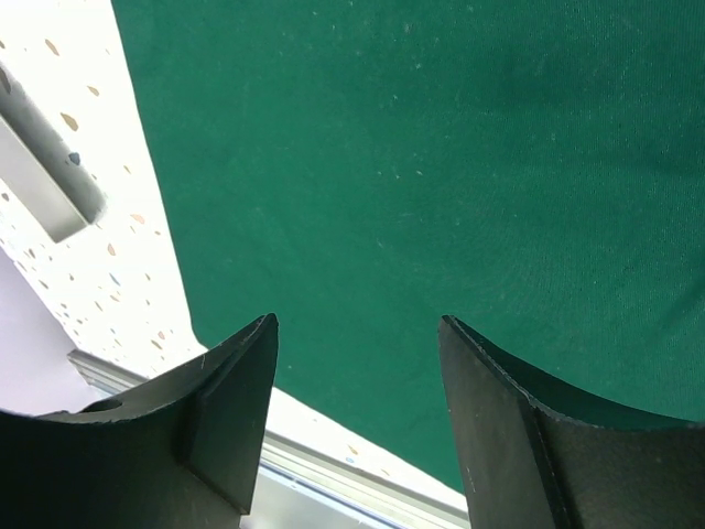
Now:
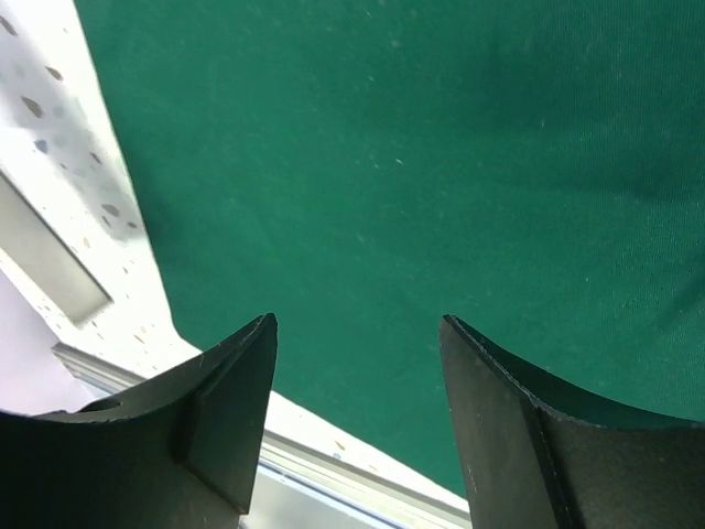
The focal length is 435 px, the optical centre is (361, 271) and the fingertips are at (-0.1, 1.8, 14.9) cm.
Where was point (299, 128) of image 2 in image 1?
[325, 142]
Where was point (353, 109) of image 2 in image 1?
[377, 125]
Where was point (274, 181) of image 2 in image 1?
[300, 191]
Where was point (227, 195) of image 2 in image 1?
[253, 204]
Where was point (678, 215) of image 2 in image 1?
[678, 222]
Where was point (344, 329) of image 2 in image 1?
[361, 333]
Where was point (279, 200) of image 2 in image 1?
[303, 209]
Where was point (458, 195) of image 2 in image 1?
[474, 204]
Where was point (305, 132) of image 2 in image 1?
[331, 146]
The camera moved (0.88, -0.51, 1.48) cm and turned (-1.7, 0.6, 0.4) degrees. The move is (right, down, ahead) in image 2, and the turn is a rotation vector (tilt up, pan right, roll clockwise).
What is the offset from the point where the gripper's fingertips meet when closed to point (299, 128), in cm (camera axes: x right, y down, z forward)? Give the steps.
Same point in image 1: (325, 142)
Lens distortion: small
Corrected for the turn = (325, 142) rotated by (1.7, -0.6, -0.4) degrees = (319, 128)
Shift in x = 319 − 299 = 20 px
Pixels from centre = 319 − 361 = -42 px
Depth = (focal length × move right − pixels from centre × move ahead) ÷ shift = (435 × 0.88 − (-42) × 1.48) ÷ 20 = (382.8 − (-62.16)) ÷ 20 = 444.96 ÷ 20 = 22.2 cm
Right of the camera = (x − centre x) × depth ÷ focal length = (299 − 361) × 22.2 ÷ 435 = -3.2 cm
Down from the camera = (y − centre y) × depth ÷ focal length = (128 − 271) × 22.2 ÷ 435 = -7.3 cm
Offset = (right, down, depth) − fingertips = (-3.2, -7.3, 22.2) − (-0.1, 1.8, 14.9) = (-3.1, -9.1, 7.3) cm
Between the fingers? no
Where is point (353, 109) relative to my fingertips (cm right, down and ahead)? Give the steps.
Same point in image 1: (377, 125)
Lens distortion: small
Corrected for the turn = (377, 125) rotated by (1.7, -0.6, -0.4) degrees = (372, 110)
Shift in x = 372 − 353 = 19 px
Pixels from centre = 372 − 361 = 11 px
Depth = (focal length × move right − pixels from centre × move ahead) ÷ shift = (435 × 0.88 − 11 × 1.48) ÷ 19 = (382.8 − 16.28) ÷ 19 = 366.52 ÷ 19 = 19.3 cm
Right of the camera = (x − centre x) × depth ÷ focal length = (353 − 361) × 19.3 ÷ 435 = -0.4 cm
Down from the camera = (y − centre y) × depth ÷ focal length = (109 − 271) × 19.3 ÷ 435 = -7.2 cm
Offset = (right, down, depth) − fingertips = (-0.4, -7.2, 19.3) − (-0.1, 1.8, 14.9) = (-0.3, -9.0, 4.4) cm
Between the fingers? no
